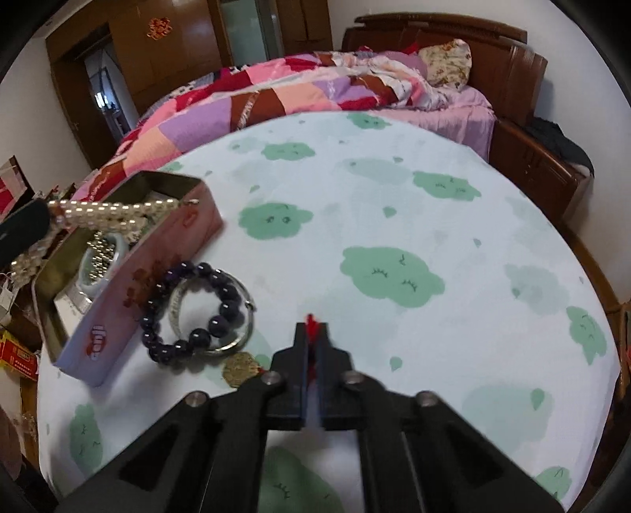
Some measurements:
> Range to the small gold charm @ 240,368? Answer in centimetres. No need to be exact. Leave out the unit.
13
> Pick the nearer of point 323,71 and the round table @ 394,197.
round table @ 394,197
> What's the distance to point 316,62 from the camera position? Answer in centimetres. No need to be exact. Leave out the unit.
88
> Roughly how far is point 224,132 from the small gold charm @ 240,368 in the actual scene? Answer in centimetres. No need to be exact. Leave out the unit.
73
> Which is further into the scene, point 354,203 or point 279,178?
point 279,178
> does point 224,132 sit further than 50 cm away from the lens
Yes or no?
yes
